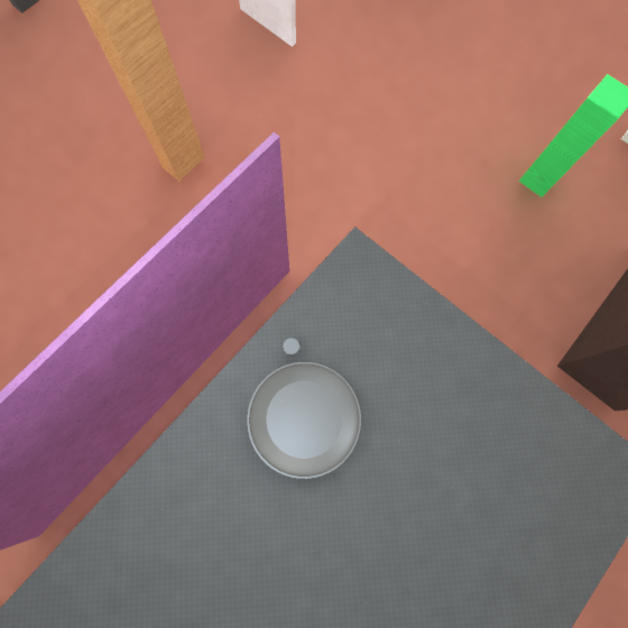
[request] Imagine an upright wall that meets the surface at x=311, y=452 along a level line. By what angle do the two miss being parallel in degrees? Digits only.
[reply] 88
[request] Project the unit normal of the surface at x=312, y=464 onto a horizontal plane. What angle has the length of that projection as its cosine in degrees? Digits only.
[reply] 65
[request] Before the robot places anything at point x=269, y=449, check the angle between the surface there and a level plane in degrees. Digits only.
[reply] 25
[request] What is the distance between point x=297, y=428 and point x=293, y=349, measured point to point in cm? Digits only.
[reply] 19
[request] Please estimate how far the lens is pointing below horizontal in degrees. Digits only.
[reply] 74
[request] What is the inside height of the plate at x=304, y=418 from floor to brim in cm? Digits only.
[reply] 2
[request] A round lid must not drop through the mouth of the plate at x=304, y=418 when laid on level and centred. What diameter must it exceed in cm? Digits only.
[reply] 26
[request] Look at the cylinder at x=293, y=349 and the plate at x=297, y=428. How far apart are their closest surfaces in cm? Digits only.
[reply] 2
